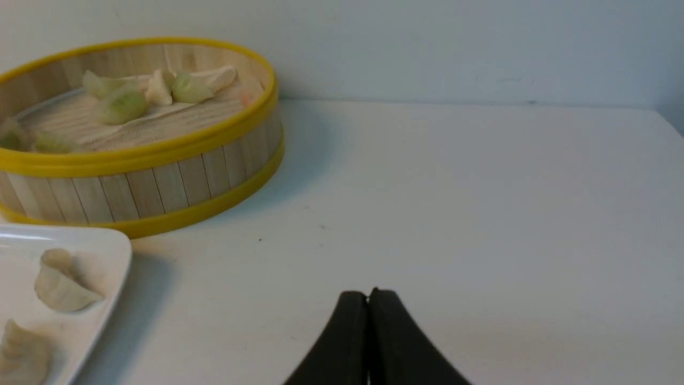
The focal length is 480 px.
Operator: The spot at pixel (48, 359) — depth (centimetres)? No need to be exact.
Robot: Roughly 28cm from the viewpoint.
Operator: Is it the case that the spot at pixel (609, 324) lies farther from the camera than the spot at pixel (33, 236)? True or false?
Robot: False.
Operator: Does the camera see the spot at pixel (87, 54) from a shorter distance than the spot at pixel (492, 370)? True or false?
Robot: False.
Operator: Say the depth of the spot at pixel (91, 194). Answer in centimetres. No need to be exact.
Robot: Depth: 35cm.
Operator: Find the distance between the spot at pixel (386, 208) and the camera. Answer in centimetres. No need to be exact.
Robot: Maybe 40cm.
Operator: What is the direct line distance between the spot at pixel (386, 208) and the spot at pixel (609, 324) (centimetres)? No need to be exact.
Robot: My estimate is 18cm.
